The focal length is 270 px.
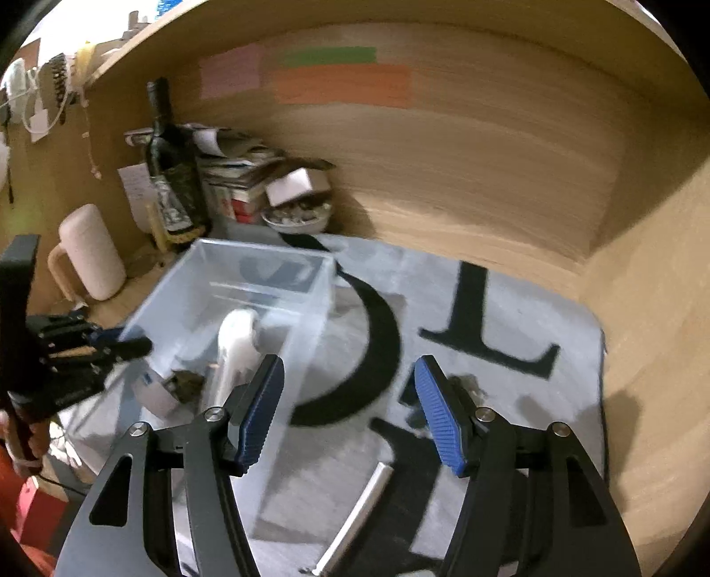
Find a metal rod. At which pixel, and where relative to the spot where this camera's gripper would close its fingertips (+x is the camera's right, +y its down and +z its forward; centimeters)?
(355, 519), offset (0.4, 12.2, 1.5)

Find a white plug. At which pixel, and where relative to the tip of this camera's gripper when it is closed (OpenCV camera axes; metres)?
[153,391], offset (-0.170, 0.048, 0.054)

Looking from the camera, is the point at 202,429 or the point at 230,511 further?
the point at 202,429

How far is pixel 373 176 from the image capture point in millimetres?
385

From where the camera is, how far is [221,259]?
0.29 m

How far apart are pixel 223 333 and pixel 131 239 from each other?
38.8 centimetres

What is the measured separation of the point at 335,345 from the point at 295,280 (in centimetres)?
7.9

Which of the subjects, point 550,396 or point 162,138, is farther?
point 162,138

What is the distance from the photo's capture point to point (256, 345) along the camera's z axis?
9.31 inches

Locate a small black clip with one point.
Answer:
(458, 390)

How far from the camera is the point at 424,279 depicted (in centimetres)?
33.9

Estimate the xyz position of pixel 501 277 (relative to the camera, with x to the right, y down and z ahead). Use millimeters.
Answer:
(208, -23, 330)

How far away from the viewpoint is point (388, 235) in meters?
0.44

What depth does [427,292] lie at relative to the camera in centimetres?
32.3

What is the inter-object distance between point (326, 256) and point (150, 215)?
0.35 meters

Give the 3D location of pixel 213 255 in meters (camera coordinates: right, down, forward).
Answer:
(-0.153, -0.044, 0.283)

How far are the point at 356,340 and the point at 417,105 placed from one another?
1.007 feet

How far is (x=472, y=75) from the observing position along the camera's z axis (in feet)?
0.76

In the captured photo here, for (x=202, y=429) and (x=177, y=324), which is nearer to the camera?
(x=202, y=429)

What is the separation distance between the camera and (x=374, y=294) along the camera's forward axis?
12.69 inches
